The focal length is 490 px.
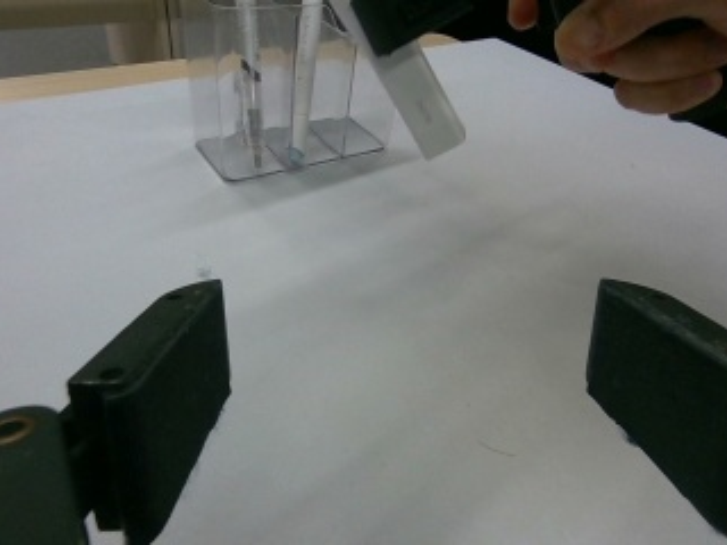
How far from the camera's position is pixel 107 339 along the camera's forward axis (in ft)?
0.667

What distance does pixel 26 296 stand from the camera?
0.217 metres

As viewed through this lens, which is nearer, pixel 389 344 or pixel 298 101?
pixel 389 344

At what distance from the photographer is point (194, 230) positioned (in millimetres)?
267

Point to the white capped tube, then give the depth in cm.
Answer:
(423,103), 20.0 cm

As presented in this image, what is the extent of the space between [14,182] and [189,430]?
272 millimetres

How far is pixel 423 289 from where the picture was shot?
0.839ft

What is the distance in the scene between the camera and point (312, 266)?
25.7 centimetres

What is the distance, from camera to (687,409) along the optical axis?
77mm

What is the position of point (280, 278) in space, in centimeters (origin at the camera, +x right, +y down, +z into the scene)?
(-4.1, 0.3, 24.7)

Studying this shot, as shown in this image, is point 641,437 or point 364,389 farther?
point 364,389

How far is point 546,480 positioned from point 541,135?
12.84 inches

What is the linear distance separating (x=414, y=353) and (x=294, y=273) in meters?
0.074

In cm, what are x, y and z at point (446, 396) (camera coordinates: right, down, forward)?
(3.5, 5.2, 20.7)

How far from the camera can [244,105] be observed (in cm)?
27.6

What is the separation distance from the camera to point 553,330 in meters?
0.245

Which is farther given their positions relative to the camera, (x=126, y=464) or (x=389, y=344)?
(x=389, y=344)

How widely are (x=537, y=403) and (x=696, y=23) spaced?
0.156m

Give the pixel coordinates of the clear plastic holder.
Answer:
[280, 85]
